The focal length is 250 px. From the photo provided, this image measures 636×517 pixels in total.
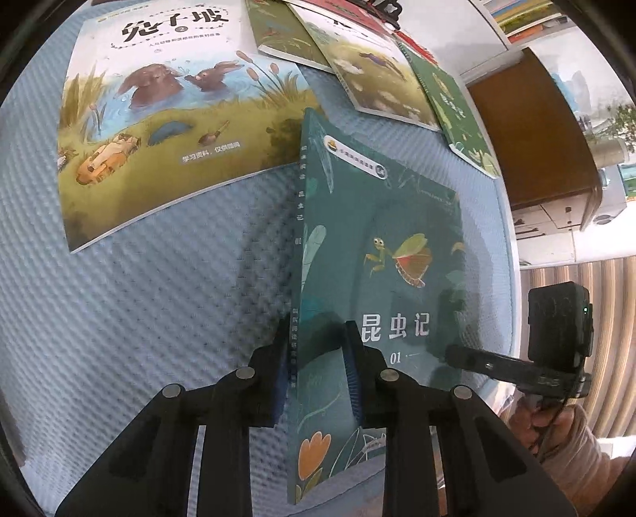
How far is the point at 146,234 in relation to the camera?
0.090 meters

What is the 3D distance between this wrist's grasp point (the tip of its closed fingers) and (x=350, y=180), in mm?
89

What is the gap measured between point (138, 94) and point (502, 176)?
0.573 m

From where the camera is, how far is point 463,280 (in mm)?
194

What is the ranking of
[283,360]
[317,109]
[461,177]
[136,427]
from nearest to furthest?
[136,427] < [283,360] < [317,109] < [461,177]

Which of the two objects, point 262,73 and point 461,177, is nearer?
point 262,73

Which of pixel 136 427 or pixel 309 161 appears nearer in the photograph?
pixel 136 427

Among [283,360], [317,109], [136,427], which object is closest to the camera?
[136,427]

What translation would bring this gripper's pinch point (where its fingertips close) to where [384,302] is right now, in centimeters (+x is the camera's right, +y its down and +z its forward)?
(4.2, -1.3, 1.2)

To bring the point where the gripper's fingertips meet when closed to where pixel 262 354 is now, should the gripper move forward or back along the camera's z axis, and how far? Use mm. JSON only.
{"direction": "back", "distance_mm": 41}

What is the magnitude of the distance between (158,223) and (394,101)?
0.205m

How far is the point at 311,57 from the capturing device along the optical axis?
13.8 centimetres

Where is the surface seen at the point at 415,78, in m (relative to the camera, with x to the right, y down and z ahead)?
(0.124, -0.233, 0.219)

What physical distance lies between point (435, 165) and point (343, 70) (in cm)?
12.6

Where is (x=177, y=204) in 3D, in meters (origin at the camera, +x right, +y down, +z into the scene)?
(-0.064, -0.028, 0.098)

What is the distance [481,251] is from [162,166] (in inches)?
11.97

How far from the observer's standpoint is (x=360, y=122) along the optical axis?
16.1cm

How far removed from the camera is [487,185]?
28.0 cm

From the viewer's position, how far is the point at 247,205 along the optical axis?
0.115 m

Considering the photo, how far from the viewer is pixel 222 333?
10.4cm

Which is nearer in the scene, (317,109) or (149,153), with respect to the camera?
(149,153)

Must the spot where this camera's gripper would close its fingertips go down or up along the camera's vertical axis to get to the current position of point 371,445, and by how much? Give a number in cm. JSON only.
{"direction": "down", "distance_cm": 8.1}

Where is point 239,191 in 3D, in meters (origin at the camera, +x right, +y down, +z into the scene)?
(-0.038, -0.036, 0.114)

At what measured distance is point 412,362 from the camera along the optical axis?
5.75 inches

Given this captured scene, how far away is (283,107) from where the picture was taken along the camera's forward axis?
12.9cm

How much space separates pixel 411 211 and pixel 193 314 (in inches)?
6.06

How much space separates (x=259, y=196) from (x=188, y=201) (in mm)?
36
